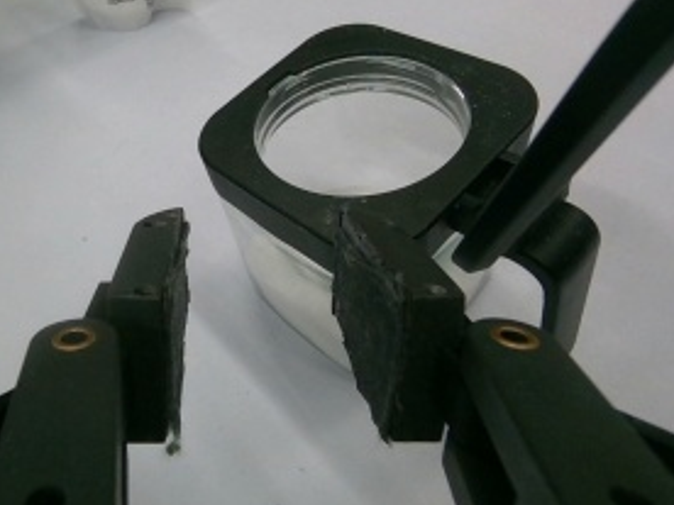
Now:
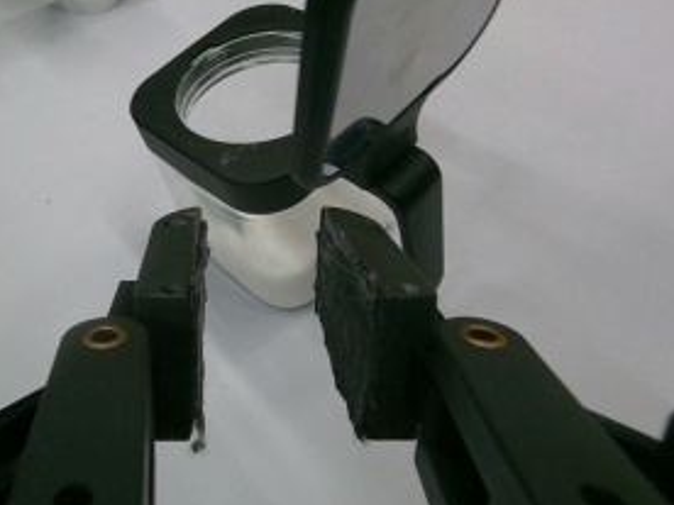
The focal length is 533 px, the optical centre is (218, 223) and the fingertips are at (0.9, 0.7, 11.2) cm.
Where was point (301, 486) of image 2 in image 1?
out of view
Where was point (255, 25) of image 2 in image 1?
[340, 49]
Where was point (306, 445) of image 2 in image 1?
out of view
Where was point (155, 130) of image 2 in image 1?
[226, 172]
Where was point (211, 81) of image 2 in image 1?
[286, 114]
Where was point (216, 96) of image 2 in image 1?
[290, 131]
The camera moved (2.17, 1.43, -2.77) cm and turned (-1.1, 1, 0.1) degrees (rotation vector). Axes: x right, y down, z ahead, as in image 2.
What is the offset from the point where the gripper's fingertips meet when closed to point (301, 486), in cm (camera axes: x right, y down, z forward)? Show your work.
Match in image 1: out of view, so can't triangulate
Depth ≈ 17.2 cm
Right of the camera = (x - centre x) * depth / focal length = (301 - 218) * 17.2 / 533 = 2.7 cm
Down from the camera = (y - centre y) * depth / focal length = (486 - 223) * 17.2 / 533 = 8.5 cm
Offset = (right, down, depth) - fingertips = (2.7, 8.5, 17.2) - (0.9, 0.7, 11.2) = (1.8, 7.8, 6.0) cm
If I closed now, would that point be between the fingertips? no
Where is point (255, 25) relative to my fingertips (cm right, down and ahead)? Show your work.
Match in image 1: (340, 49)
Lens distortion: small
Without the rotation = (340, 49) rotated by (1.1, -1, -0.1) degrees = (331, 38)
Disparity in x = 331 - 255 = 76 px
Pixels from centre = 331 - 218 = 113 px
Depth = (focal length * move right - pixels from centre * move ahead) / disparity = (533 * 2.17 - 113 * (-2.77)) / 76 = (1156.61 - (-313.01)) / 76 = 1469.62 / 76 = 19.3 cm
Right of the camera = (x - centre x) * depth / focal length = (255 - 218) * 19.3 / 533 = 1.3 cm
Down from the camera = (y - centre y) * depth / focal length = (25 - 223) * 19.3 / 533 = -7.2 cm
Offset = (right, down, depth) - fingertips = (1.3, -7.2, 19.3) - (0.9, 0.7, 11.2) = (0.4, -7.9, 8.1) cm
If I closed now, would that point be between the fingertips? no
